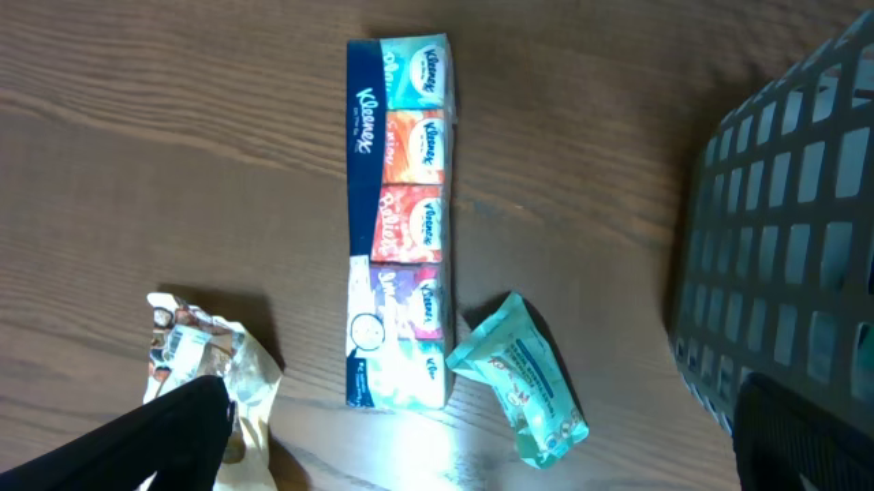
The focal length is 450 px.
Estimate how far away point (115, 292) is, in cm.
39.3
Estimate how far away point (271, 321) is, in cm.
38.3
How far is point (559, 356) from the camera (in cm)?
36.6
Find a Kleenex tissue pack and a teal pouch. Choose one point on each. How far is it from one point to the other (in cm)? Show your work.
Kleenex tissue pack: at (399, 81), depth ≈ 31.2 cm
Teal pouch: at (505, 359), depth ≈ 31.9 cm
Offset across the image ≈ 21.2 cm
Depth offset = 31.9 − 31.2 = 0.7 cm
Total distance = √(offset across the image² + depth offset²) = √(21.2² + 0.7²) = 21.2 cm
